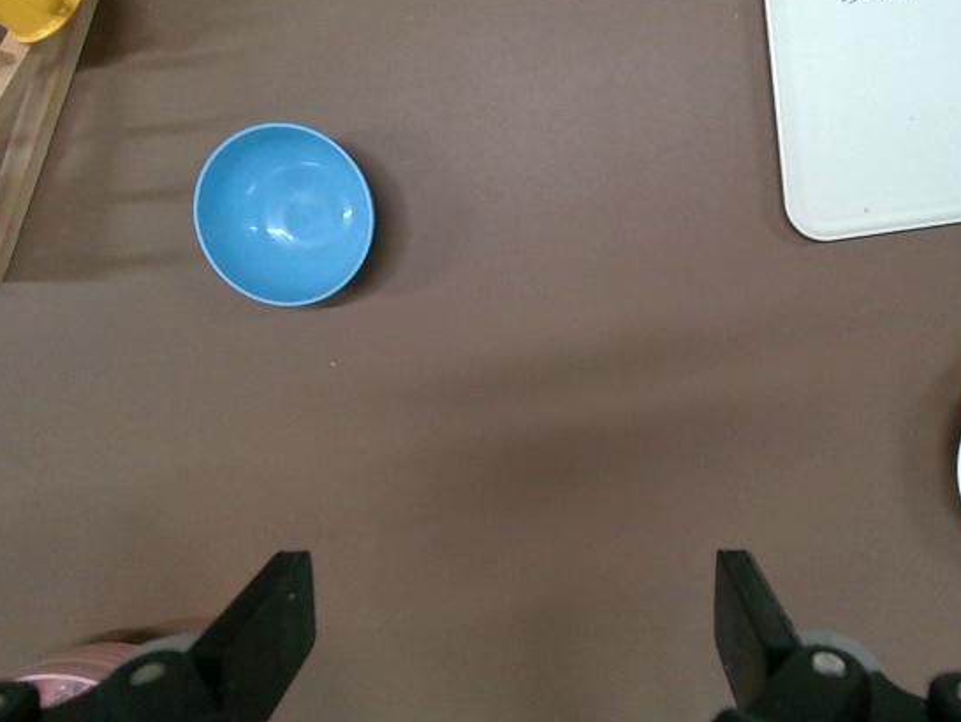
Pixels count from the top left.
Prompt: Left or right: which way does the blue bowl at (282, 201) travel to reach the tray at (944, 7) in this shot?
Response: right

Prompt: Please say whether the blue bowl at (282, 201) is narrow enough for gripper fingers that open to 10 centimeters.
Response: No

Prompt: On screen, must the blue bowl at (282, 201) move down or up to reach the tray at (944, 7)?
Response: up

